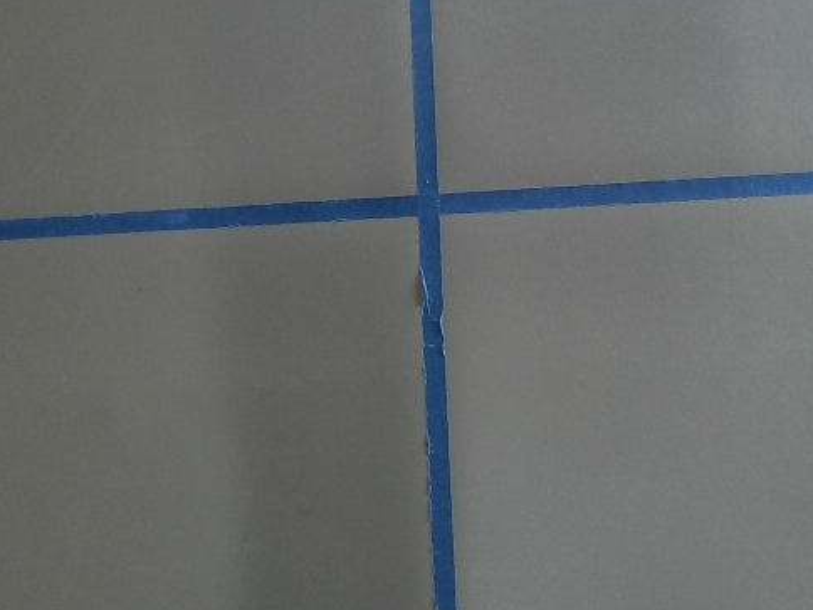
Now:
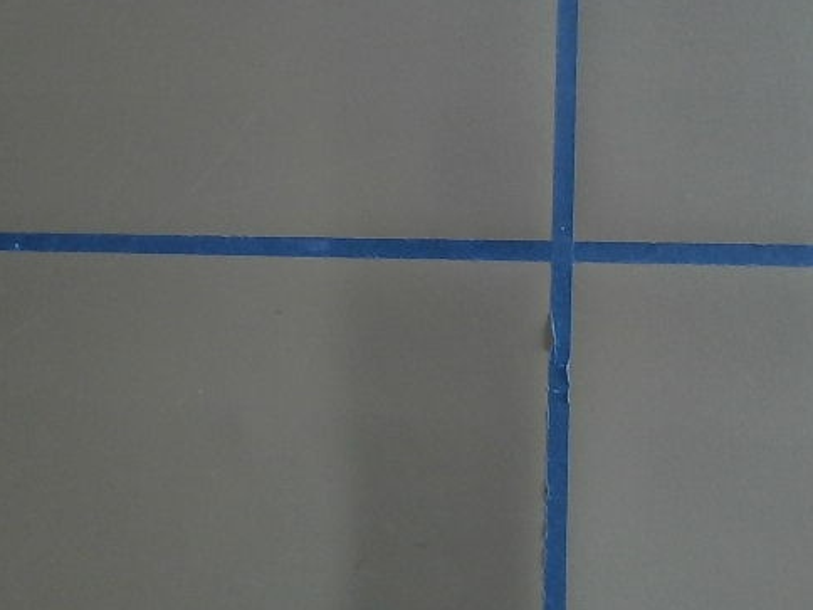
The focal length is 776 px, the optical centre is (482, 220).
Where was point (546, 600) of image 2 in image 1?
[435, 553]
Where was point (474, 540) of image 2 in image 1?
[359, 501]
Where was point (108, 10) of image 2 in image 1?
out of view
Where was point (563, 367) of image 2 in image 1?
[437, 320]
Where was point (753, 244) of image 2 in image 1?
[615, 184]
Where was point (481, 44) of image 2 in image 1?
out of view
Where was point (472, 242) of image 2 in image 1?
[337, 203]
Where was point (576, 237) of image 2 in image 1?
[442, 190]
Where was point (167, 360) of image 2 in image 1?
[25, 350]
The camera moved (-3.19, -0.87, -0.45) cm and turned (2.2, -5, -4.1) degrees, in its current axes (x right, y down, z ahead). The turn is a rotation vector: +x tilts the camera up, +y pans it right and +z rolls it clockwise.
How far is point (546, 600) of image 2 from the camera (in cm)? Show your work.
Match in image 1: (435, 553)
Lens distortion: small
Corrected for the turn = (435, 553) rotated by (-2.2, 5, 4.1) degrees = (477, 586)
Shift in x = 477 - 546 = -69 px
Pixels from centre = 477 - 482 = -5 px
Depth = (focal length * move right - pixels from centre * move ahead) / shift = (776 * (-3.19) - (-5) * (-0.45)) / (-69) = (-2475.44 - 2.25) / (-69) = -2477.69 / (-69) = 35.9 cm
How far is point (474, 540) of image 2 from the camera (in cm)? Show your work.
Match in image 1: (359, 501)
Lens distortion: small
Corrected for the turn = (359, 501) rotated by (-2.2, 5, 4.1) degrees = (405, 525)
Shift in x = 405 - 474 = -69 px
Pixels from centre = 405 - 482 = -77 px
Depth = (focal length * move right - pixels from centre * move ahead) / shift = (776 * (-3.19) - (-77) * (-0.45)) / (-69) = (-2475.44 - 34.65) / (-69) = -2510.09 / (-69) = 36.4 cm
